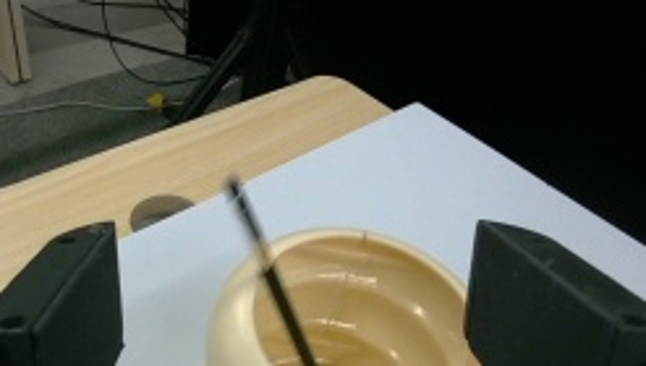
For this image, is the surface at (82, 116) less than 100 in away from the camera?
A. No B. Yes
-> B. Yes
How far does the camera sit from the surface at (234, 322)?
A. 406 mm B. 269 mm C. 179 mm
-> C. 179 mm
